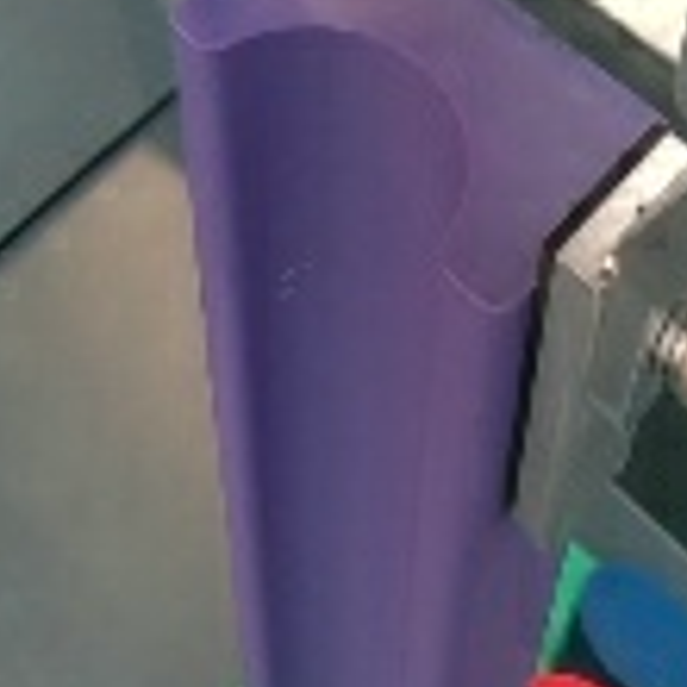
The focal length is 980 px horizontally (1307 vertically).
Camera-to-point at (327, 558) range? Reply in plain English.
=> In camera coordinates, the point at (327, 558) has a depth of 7.7 in.
Could you check if the point at (209, 577) is closer to the camera than 40 in?
=> Yes
Estimate depth: the point at (552, 184). Reply in plain English.
=> The range from the camera to the point at (552, 184) is 4.6 in.
Compute the depth of the point at (96, 315) in camera coordinates. Reply in plain English.
=> Relative to the camera, the point at (96, 315) sits at a depth of 20.9 in.
